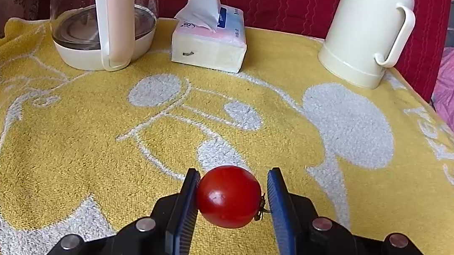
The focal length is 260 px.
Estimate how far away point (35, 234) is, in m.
0.125
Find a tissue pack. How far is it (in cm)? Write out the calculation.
Location: (197, 45)
Endpoints: (175, 29), (245, 42)
Size in the image = √((245 - 175)² + (42 - 29)²) = 71 px
Physical size ≈ 8.9 cm
Depth = focal length · physical size / size in the image = 260 · 8.9 / 71 = 32.6 cm
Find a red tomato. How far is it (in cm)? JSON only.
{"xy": [228, 193], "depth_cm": 10.3}
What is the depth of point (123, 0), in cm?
20.0
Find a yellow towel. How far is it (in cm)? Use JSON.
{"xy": [34, 150], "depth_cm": 17.3}
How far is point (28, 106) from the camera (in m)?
0.199
